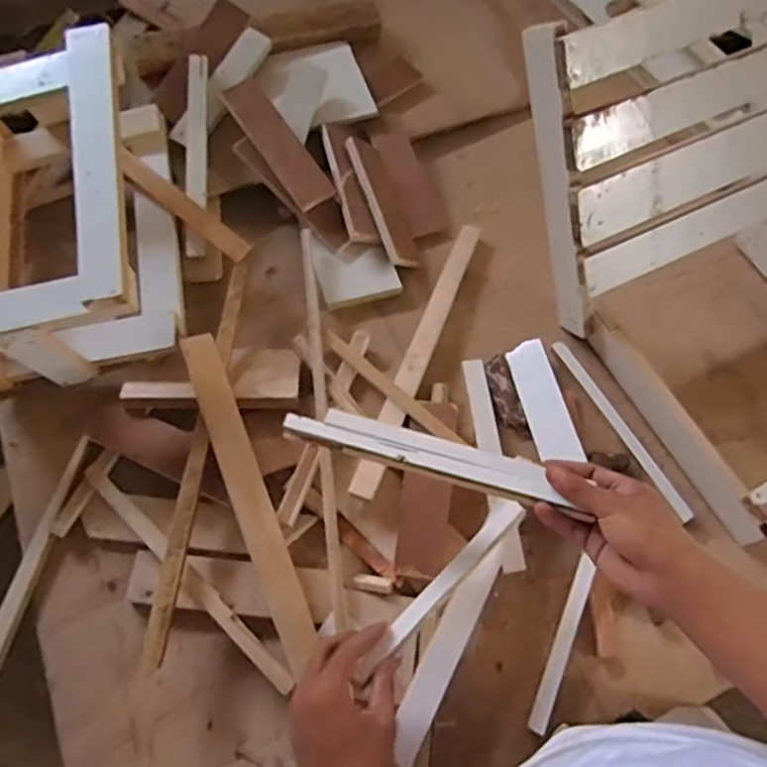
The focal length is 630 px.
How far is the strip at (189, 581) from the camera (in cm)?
63.8
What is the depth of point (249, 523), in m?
0.65
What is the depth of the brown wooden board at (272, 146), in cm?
83.0
